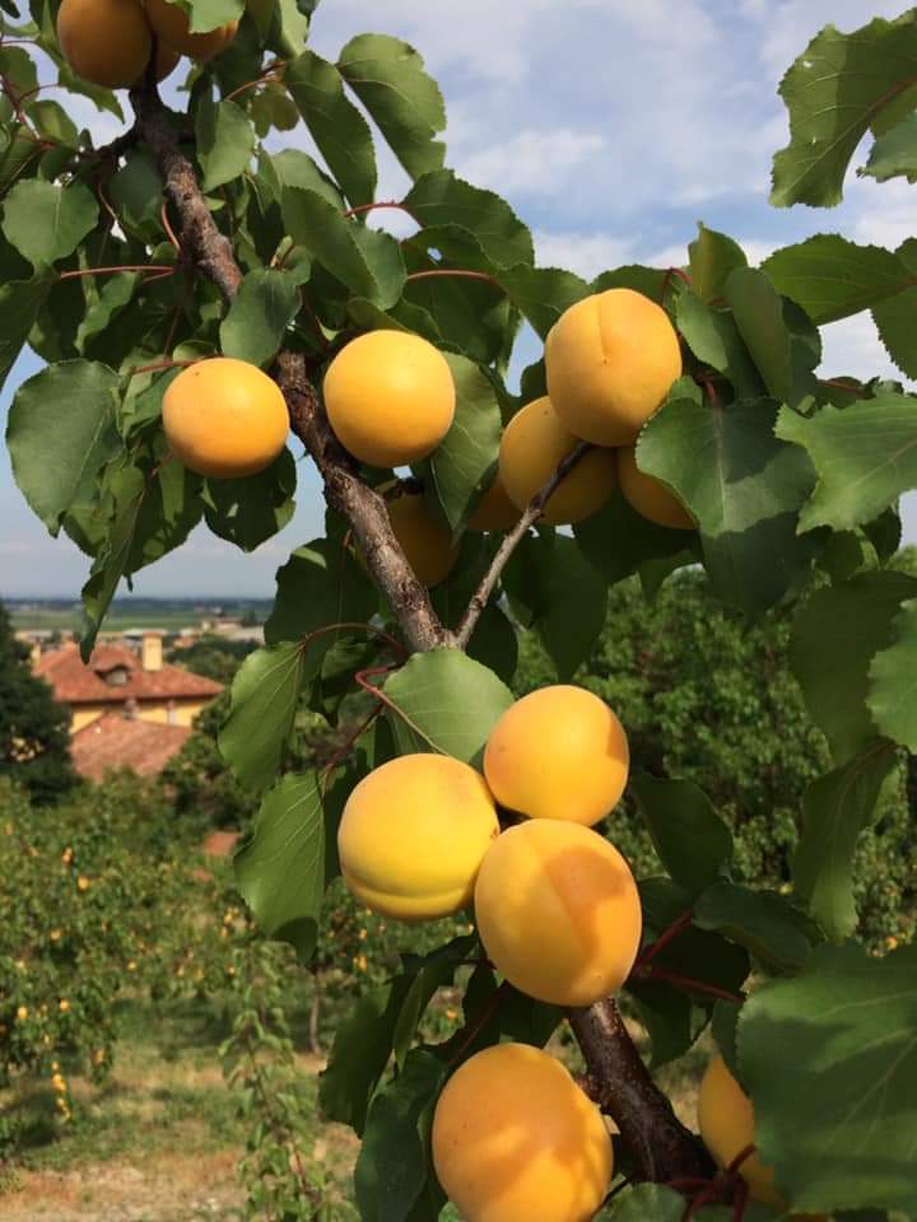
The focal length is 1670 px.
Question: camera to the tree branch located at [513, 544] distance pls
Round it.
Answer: 53 centimetres.

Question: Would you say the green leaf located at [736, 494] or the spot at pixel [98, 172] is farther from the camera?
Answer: The spot at pixel [98, 172].

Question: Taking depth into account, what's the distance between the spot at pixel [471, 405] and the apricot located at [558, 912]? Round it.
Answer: 21 centimetres.

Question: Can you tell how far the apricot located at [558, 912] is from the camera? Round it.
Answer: 45 centimetres.

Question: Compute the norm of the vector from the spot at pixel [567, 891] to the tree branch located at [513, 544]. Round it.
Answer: 13 centimetres.

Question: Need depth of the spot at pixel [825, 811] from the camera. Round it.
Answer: 51 centimetres.

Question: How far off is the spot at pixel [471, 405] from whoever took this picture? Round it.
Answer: 59 centimetres.

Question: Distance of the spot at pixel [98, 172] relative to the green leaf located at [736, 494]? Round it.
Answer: 35 centimetres.

